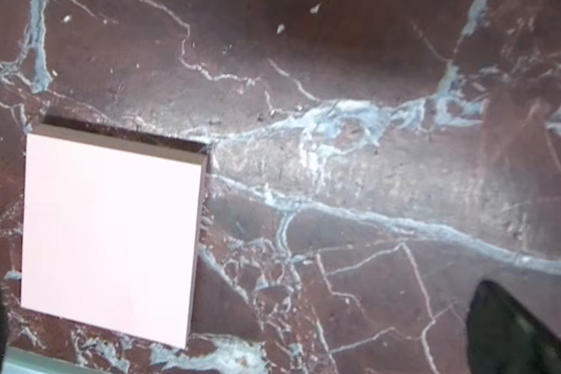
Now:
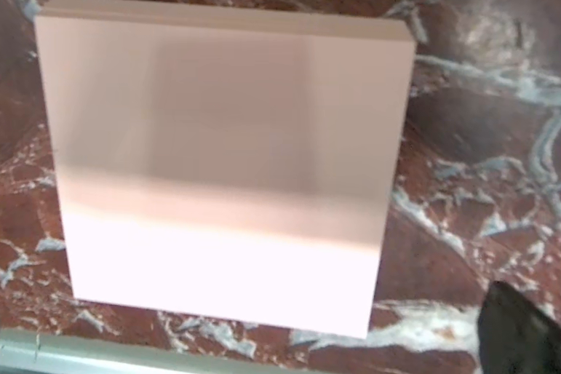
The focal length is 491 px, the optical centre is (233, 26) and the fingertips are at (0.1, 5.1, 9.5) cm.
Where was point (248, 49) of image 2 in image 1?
[127, 162]
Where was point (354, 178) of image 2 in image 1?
[173, 248]
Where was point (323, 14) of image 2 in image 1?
[168, 148]
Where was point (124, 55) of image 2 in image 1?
[68, 159]
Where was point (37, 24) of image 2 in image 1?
[28, 137]
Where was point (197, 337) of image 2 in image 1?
[93, 355]
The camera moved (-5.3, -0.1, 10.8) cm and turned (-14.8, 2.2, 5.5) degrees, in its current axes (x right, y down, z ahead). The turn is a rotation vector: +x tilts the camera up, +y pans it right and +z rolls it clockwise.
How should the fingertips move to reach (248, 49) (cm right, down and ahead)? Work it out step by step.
Match in image 1: (127, 162)
Lens distortion: small
With the camera's turn undone = (127, 162) rotated by (14.8, -2.2, -5.5) degrees = (119, 43)
Disparity in x = 119 - 248 = -129 px
Pixels from centre = 119 - 233 = -114 px
Depth = (focal length · move right - pixels from centre · move ahead) / disparity = (491 · (-5.3) - (-114) · 10.8) / (-129) = (-2602.3 - (-1231.2)) / (-129) = -1371.1 / (-129) = 10.6 cm
Right of the camera = (x - centre x) · depth / focal length = (248 - 233) · 10.6 / 491 = 0.3 cm
Down from the camera = (y - centre y) · depth / focal length = (49 - 26) · 10.6 / 491 = 0.5 cm
Offset = (right, down, depth) - fingertips = (0.3, 0.5, 10.6) - (0.1, 5.1, 9.5) = (0.2, -4.6, 1.1) cm
Between the fingers? no
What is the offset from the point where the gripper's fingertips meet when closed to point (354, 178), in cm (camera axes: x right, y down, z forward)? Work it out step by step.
Match in image 1: (173, 248)
Lens distortion: small
With the camera's turn undone = (173, 248) rotated by (14.8, -2.2, -5.5) degrees = (173, 114)
Disparity in x = 173 - 354 = -181 px
Pixels from centre = 173 - 233 = -60 px
Depth = (focal length · move right - pixels from centre · move ahead) / disparity = (491 · (-5.3) - (-60) · 10.8) / (-181) = (-2602.3 - (-648)) / (-181) = -1954.3 / (-181) = 10.8 cm
Right of the camera ≈ 2.7 cm
Down from the camera ≈ 3.1 cm
Offset = (right, down, depth) - fingertips = (2.7, 3.1, 10.8) - (0.1, 5.1, 9.5) = (2.6, -2.0, 1.3) cm
Between the fingers? no
